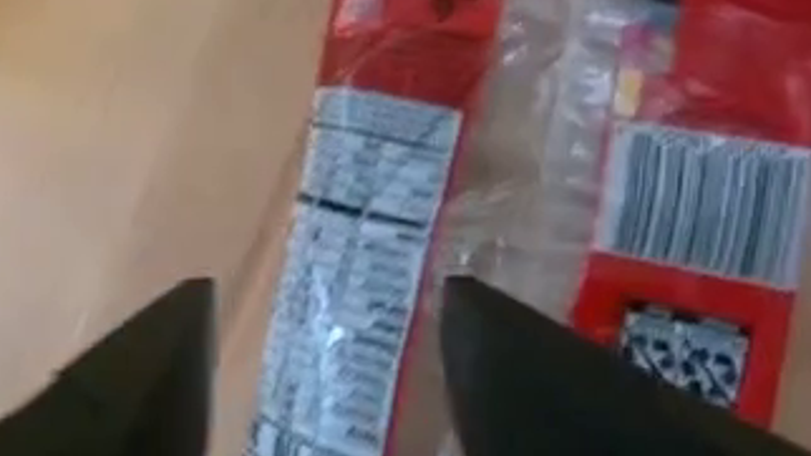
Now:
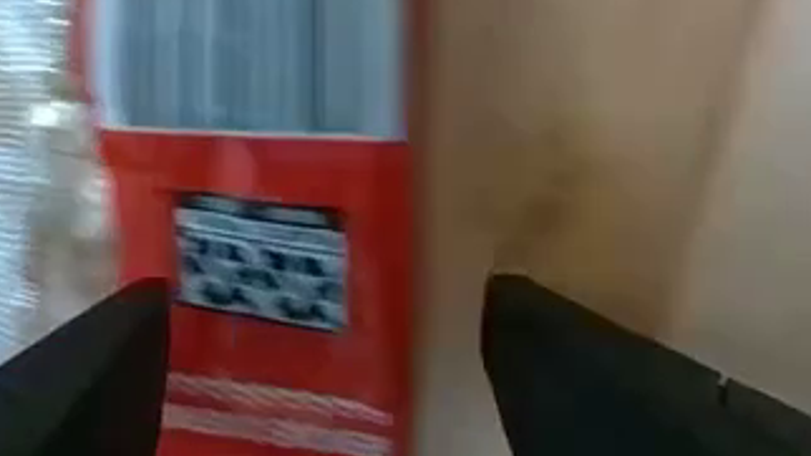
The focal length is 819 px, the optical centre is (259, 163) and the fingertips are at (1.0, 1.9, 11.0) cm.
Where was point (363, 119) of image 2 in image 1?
[775, 274]
